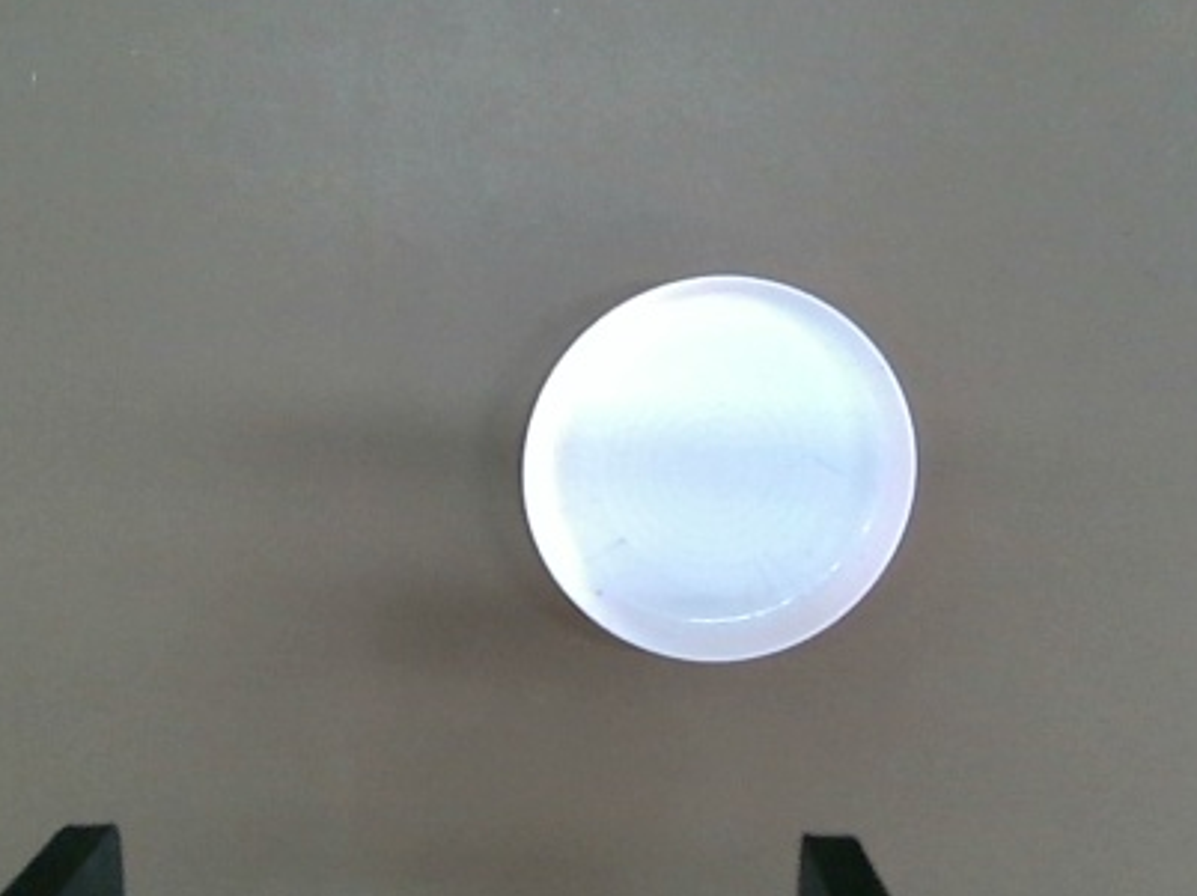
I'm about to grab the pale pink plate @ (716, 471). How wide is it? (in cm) 18.6 cm wide.
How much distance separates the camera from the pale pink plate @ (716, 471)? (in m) Close to 0.561 m.
